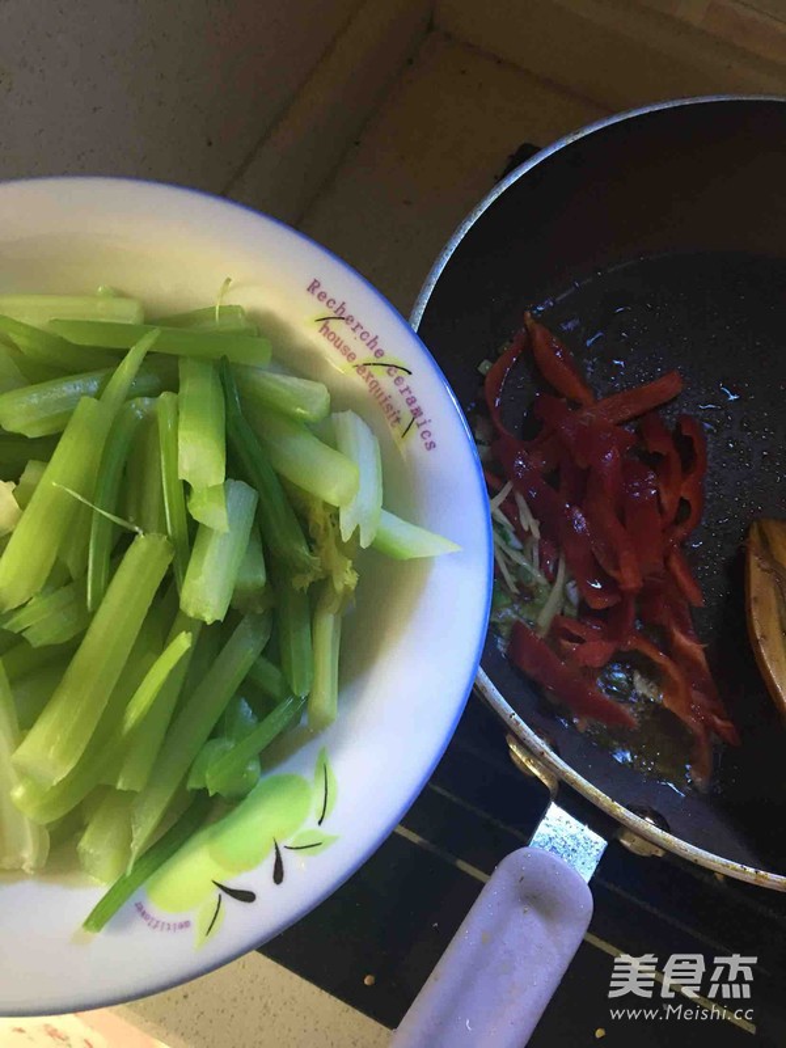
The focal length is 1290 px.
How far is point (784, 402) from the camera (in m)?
0.43
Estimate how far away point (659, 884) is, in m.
0.38
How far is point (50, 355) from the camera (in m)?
0.30
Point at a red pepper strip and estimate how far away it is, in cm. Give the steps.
Position in the image: (560, 527)
Opposite edges: (502, 440), (611, 604)
Apparent size = sqrt((611 - 502)^2 + (604 - 440)^2) = 197 px
Actual size ≈ 6.2 cm
Depth = focal length * actual size / apparent size = 1290 * 6.2 / 197 = 40.6 cm
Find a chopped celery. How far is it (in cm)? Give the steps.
Position in the image: (96, 666)
Opposite edges: (36, 778), (161, 537)
Apparent size = sqrt((161 - 36)^2 + (778 - 537)^2) = 271 px
Actual size ≈ 6.0 cm
Depth = focal length * actual size / apparent size = 1290 * 6.0 / 271 = 28.6 cm
